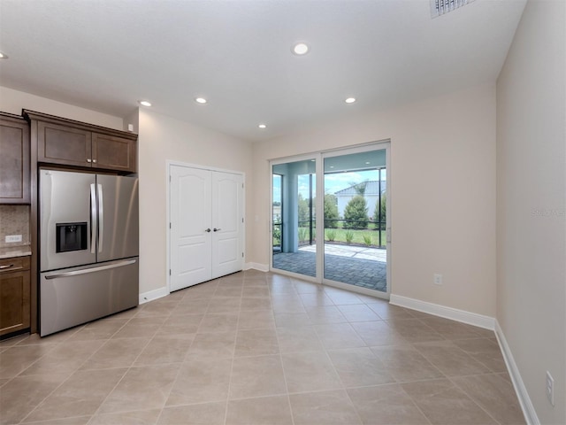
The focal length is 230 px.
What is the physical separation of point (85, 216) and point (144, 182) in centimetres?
87

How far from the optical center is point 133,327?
2721 mm

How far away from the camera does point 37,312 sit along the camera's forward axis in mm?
2543

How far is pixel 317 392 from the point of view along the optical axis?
5.68ft

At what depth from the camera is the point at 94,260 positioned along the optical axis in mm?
2848

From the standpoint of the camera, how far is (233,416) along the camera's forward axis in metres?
1.54

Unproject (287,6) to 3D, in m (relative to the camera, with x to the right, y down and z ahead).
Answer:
(0.03, -1.45, 1.64)

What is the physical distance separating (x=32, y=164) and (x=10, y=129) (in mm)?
441

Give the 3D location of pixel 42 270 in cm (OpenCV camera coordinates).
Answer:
(-258, 62, 250)

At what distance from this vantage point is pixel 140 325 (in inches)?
109

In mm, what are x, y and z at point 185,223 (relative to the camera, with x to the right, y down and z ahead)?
(-1674, 189, 3977)

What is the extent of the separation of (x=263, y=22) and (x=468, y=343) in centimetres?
347

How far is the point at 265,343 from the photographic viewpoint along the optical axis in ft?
7.80

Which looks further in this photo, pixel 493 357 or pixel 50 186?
pixel 50 186

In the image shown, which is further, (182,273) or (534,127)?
(182,273)

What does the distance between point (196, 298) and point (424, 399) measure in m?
3.00

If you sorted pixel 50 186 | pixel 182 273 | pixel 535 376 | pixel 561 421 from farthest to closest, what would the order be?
pixel 182 273 → pixel 50 186 → pixel 535 376 → pixel 561 421

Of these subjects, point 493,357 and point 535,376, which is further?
point 493,357

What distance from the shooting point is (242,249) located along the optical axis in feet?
16.6

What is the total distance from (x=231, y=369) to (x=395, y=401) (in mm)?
1289

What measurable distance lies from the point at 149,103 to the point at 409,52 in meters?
3.16

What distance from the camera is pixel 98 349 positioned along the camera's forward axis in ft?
7.50

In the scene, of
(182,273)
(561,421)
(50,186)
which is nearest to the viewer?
(561,421)
